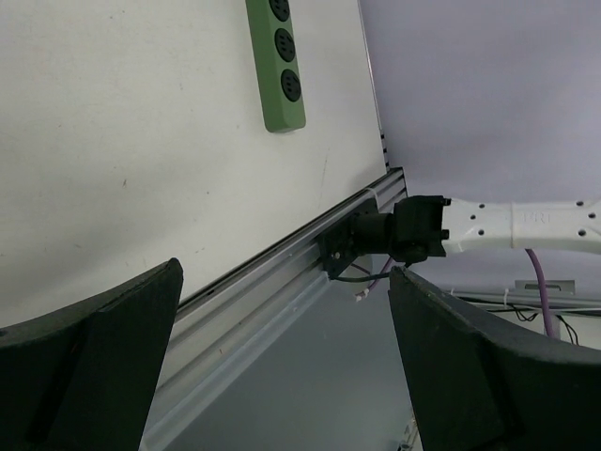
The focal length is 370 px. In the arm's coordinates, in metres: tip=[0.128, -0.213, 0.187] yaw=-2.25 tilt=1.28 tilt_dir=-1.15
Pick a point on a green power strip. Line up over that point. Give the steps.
Green power strip: at (272, 37)
Spot straight below the gripper: (70, 271)
Error right in the picture ≈ 0.165 m
Error up in the picture ≈ 0.259 m
Picture right, in the arm's axes = (cos(yaw), sin(yaw)) = (cos(-2.25), sin(-2.25)) = (-0.628, -0.778)
Picture up, in the arm's axes = (-sin(yaw), cos(yaw)) = (0.778, -0.628)
Move = error right × picture right + error up × picture up = 0.165 × (-0.628, -0.778) + 0.259 × (0.778, -0.628) = (0.098, -0.291) m
Goal = tip + move = (0.128, -0.213) + (0.098, -0.291) = (0.226, -0.504) m
Length of the move = √(0.098² + (-0.291)²) = 0.307 m
Lined up already (within 0.02 m)? 0.307 ≥ 0.02, so no
